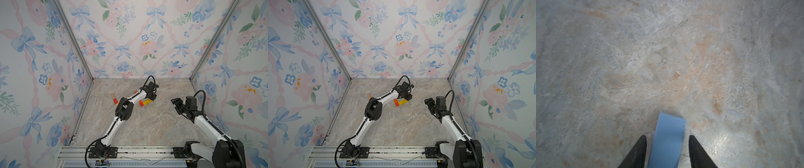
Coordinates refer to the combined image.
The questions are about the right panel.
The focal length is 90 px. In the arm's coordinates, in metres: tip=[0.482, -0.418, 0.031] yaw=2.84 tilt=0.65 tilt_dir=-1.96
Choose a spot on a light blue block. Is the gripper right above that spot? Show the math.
Light blue block: at (670, 124)
Where the gripper would land: (668, 138)
Gap right in the image: about 0.002 m
Gap up in the image: about 0.013 m
Image right, in the arm's axes = (cos(yaw), sin(yaw)) = (cos(2.84), sin(2.84)) = (-0.955, 0.297)
Image up, in the arm's axes = (-sin(yaw), cos(yaw)) = (-0.297, -0.955)
Move = gap right * image right + gap up * image up = 0.002 * (-0.955, 0.297) + 0.013 * (-0.297, -0.955) = (-0.006, -0.012) m
Target = tip + move = (0.482, -0.418) + (-0.006, -0.012) = (0.476, -0.430) m
Distance to move = sqrt((-0.006)^2 + (-0.012)^2) = 0.013 m
Lined up (within 0.02 m)? 0.013 < 0.02, so yes
